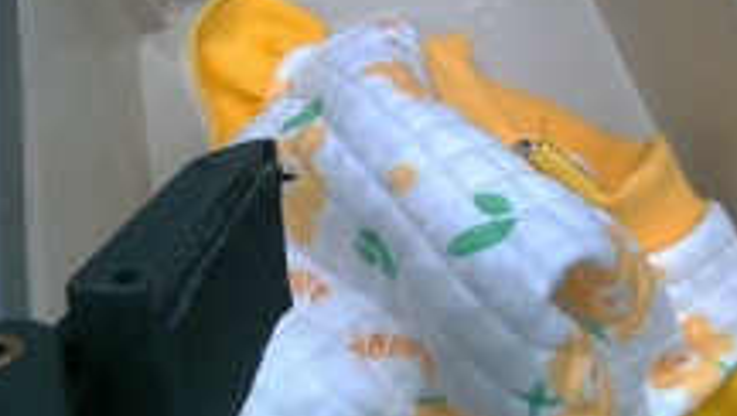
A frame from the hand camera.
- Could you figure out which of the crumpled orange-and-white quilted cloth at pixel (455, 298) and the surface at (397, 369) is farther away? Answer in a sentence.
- Checking the crumpled orange-and-white quilted cloth at pixel (455, 298) against the surface at (397, 369), the farther from the camera turns out to be the surface at (397, 369).
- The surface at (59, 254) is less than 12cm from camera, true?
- nope
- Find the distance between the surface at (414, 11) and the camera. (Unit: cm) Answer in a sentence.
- The surface at (414, 11) sits 28.4cm from the camera.
